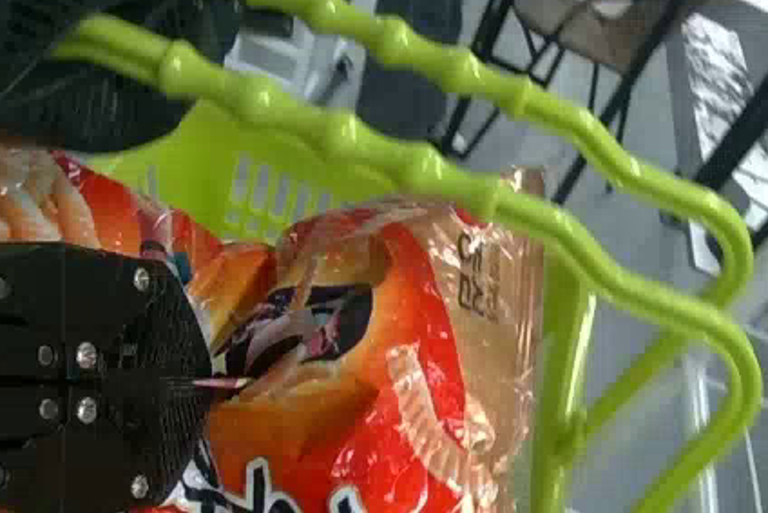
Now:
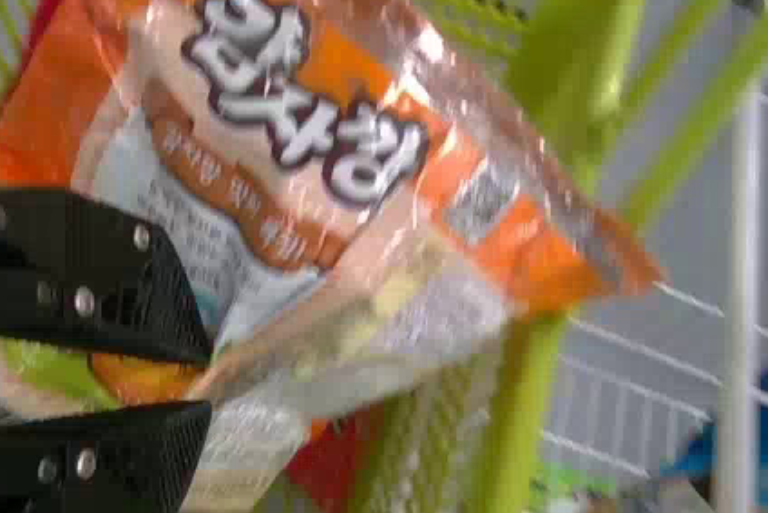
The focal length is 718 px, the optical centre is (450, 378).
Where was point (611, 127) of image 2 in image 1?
[573, 432]
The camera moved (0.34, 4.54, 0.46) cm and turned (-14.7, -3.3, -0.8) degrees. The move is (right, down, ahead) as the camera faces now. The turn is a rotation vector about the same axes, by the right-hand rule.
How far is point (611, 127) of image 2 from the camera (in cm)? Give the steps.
Match in image 1: (573, 432)
Lens distortion: small
Without the rotation = (573, 432) rotated by (14.7, 3.3, 0.8) degrees = (619, 248)
Parallax in y = 248 - 127 = 121 px
Pixels from centre = 248 - 378 = -130 px
Depth = (focal length · move down - pixels from centre · move ahead) / parallax = (718 · 4.54 - (-130) · 0.46) / 121 = (3259.72 - (-59.8)) / 121 = 3319.52 / 121 = 27.4 cm
